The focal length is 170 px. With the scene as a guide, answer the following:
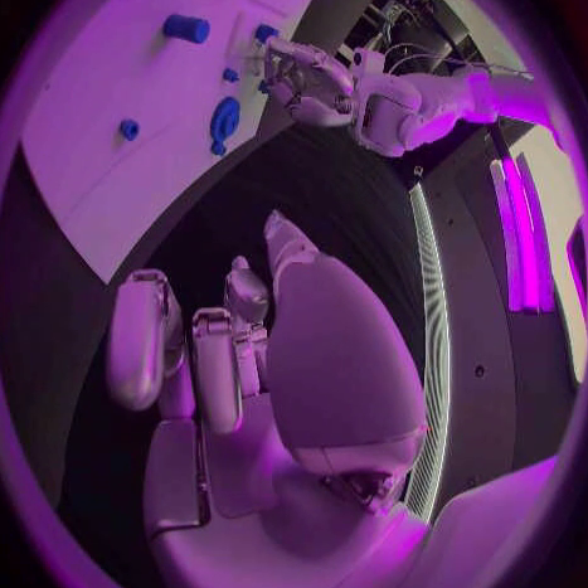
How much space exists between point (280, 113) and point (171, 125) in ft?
1.28

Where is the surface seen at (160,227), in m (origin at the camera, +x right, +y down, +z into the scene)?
(-0.225, -0.090, 0.225)

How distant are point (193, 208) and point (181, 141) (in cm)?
15.8

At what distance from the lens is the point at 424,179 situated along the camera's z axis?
6.881 ft

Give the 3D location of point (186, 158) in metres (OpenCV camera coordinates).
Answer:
(-0.149, -0.154, 0.181)

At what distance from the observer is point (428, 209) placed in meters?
1.82

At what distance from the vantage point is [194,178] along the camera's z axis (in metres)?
0.23

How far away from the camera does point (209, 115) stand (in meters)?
0.17

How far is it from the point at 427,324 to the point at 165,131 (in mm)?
1794

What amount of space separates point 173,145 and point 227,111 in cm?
9.0

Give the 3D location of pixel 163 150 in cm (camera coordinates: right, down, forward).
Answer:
(-14.8, -13.2, 13.2)

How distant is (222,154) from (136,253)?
18.8cm

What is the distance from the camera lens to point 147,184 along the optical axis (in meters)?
0.14

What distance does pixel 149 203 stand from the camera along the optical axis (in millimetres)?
158

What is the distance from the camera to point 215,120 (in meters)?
0.17

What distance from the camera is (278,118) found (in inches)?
16.02

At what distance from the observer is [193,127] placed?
0.15 m
